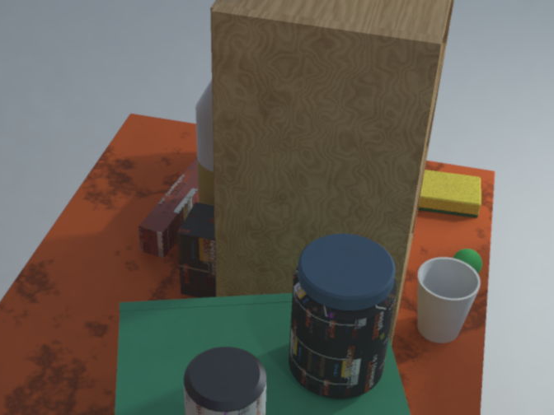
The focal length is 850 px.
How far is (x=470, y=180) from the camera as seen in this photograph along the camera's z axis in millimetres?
1360

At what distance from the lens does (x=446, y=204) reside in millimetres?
1325

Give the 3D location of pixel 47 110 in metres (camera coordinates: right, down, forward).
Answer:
(-0.748, -0.316, 2.777)

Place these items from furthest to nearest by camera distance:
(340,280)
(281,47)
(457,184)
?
(457,184) → (281,47) → (340,280)

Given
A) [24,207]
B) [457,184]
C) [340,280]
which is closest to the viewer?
[340,280]

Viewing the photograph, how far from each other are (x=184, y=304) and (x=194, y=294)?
399mm

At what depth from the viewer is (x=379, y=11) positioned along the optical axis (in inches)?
30.79

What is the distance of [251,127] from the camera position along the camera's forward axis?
2.754 ft

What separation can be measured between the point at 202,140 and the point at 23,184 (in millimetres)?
1487

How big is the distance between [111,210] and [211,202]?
0.22 metres

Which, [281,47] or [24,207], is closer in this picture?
[281,47]

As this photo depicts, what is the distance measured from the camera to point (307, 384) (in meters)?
0.69

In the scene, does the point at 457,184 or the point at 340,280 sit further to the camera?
the point at 457,184

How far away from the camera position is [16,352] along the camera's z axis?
3.582 ft

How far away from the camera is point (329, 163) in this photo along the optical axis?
2.766 feet

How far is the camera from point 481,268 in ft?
3.97

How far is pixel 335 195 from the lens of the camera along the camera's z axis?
2.840 ft

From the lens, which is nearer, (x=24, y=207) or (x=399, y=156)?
(x=399, y=156)

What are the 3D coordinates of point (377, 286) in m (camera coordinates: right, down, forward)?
(0.074, 0.059, 0.633)

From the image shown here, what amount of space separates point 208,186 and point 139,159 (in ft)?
0.97

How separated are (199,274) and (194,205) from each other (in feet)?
0.31

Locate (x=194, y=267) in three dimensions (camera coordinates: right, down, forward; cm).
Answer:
(-11.0, 8.0, 114.1)

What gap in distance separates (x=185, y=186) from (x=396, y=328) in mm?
387
